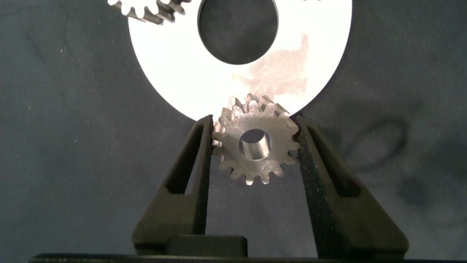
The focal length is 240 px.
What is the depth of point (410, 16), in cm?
15.0
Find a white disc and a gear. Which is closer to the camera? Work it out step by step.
White disc: pixel (198, 82), depth ~ 16.0 cm
Gear: pixel (255, 158), depth ~ 11.2 cm
Comparison: 11.2 < 16.0
Answer: gear
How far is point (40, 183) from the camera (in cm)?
19.3
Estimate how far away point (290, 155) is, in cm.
11.0
